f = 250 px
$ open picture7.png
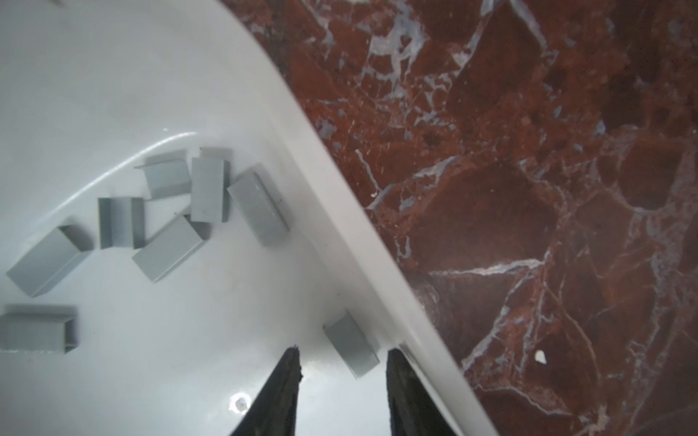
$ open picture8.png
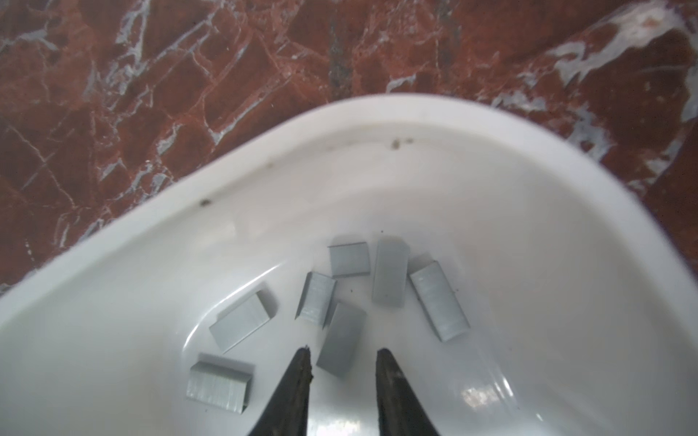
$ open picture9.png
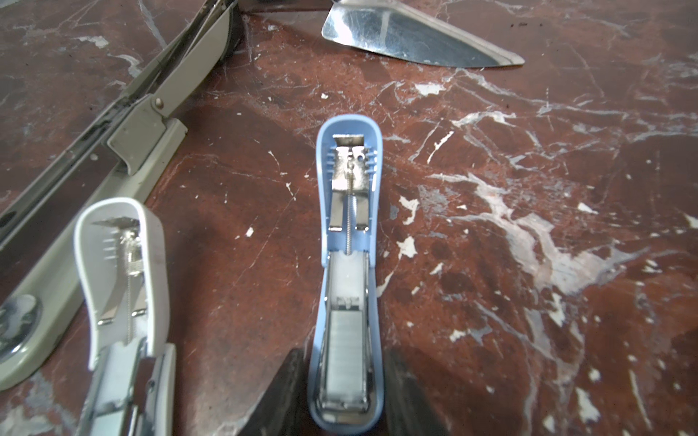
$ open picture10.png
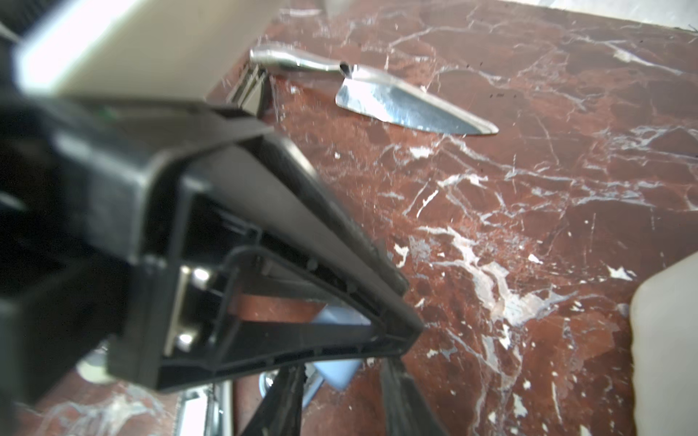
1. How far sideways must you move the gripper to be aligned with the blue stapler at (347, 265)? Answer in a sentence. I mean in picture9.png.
The side offset from the fingertips to the blue stapler at (347, 265) works out to 0.004 metres right.
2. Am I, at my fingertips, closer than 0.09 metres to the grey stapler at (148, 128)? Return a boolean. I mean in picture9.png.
False
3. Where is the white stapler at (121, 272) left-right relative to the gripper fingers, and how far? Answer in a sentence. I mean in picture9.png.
To be in line with the white stapler at (121, 272), the fingertips should slide 0.091 metres left.
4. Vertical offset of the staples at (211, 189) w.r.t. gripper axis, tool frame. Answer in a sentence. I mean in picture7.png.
The vertical component of the staples at (211, 189)'s offset from the gripper axis, in the wrist image, is 0.053 metres up.
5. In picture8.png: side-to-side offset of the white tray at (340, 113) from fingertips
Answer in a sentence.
The off-center distance of the white tray at (340, 113) from the gripper centerline is 0.001 metres right.
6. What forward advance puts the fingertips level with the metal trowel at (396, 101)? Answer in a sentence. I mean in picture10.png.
For the fingertips to be even with the metal trowel at (396, 101), the arm must advance 0.211 metres.
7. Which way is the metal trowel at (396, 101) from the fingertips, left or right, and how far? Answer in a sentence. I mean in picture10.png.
Compared with the fingertips, the metal trowel at (396, 101) sits off to the side by 0.060 metres right.
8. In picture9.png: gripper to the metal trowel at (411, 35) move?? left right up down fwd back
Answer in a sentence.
The gripper-frame move from the fingertips to the metal trowel at (411, 35) is 0.061 metres right, 0.123 metres up and 0.178 metres forward.
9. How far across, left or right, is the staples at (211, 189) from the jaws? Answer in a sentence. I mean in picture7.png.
The horizontal offset in the image from the tool tip to the staples at (211, 189) is 0.050 metres left.
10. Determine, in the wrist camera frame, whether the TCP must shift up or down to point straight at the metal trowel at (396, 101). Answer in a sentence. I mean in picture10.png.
In my own camera frame, to point at the metal trowel at (396, 101) I have to go up.
